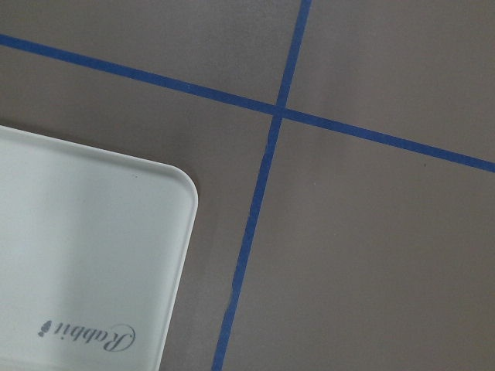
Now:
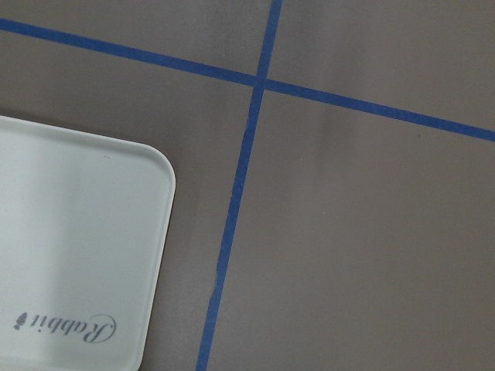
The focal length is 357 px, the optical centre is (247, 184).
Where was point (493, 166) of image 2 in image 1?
[491, 195]
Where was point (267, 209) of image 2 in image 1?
[282, 229]
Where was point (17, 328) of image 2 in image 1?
[41, 335]
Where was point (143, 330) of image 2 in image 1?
[161, 341]
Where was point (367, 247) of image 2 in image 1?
[374, 268]
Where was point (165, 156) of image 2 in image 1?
[189, 177]
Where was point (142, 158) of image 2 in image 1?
[168, 177]
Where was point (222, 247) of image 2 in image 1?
[238, 264]
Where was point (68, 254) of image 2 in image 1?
[94, 266]
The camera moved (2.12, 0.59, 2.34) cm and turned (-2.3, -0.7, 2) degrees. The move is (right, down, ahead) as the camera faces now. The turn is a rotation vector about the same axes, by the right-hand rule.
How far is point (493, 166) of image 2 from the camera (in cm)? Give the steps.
Same point in image 1: (491, 195)
Lens distortion: small
Without the rotation = (491, 195) rotated by (2.3, 0.7, -2) degrees = (497, 172)
Shift in y = 172 − 166 = 6 px, too small to triangulate
Depth by eye ≈ 35.7 cm
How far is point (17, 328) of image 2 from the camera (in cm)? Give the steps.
Same point in image 1: (41, 335)
Lens distortion: small
Without the rotation = (41, 335) rotated by (2.3, 0.7, -2) degrees = (55, 324)
Shift in x = 55 − 17 = 38 px
Pixels from centre = 55 − 247 = -192 px
Depth = (focal length × move right − pixels from centre × move ahead) ÷ shift = (357 × 2.12 − (-192) × 2.34) ÷ 38 = (756.84 − (-449.28)) ÷ 38 = 1206.12 ÷ 38 = 31.7 cm
